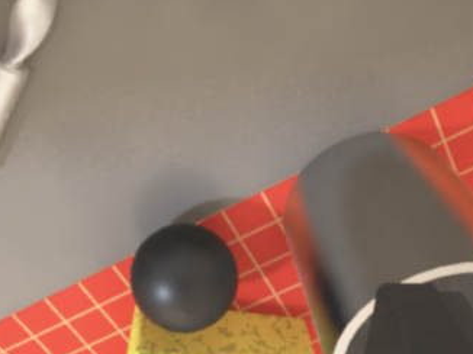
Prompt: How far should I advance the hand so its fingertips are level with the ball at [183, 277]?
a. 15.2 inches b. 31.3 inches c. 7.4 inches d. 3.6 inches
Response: d

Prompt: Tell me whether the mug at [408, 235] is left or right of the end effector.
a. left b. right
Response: b

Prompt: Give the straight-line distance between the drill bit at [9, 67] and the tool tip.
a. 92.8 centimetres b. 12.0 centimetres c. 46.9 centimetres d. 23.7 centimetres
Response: b

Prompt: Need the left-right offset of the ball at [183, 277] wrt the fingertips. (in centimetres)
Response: 1.5 centimetres right

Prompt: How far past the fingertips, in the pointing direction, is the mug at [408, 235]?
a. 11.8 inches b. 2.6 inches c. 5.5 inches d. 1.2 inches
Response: b

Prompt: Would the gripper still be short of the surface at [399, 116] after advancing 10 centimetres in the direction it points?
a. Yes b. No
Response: a

